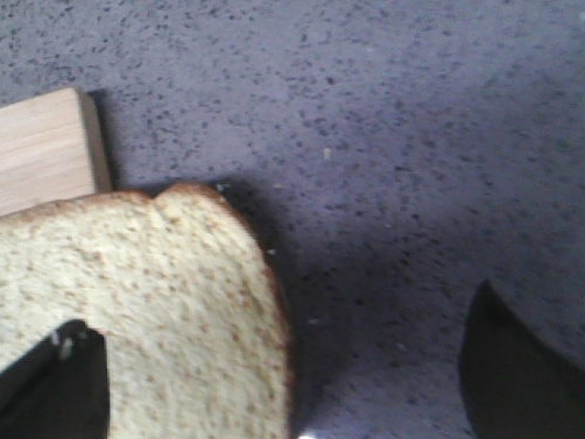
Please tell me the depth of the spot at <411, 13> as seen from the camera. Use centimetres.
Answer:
Around 21.9 cm.
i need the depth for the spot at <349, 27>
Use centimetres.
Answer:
22.2 cm.
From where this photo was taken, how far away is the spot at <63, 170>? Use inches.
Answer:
8.3 in or so.
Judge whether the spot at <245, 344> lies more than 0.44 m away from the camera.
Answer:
no
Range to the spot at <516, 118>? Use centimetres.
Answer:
20.8 cm, roughly.
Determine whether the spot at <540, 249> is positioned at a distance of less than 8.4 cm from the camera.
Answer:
no
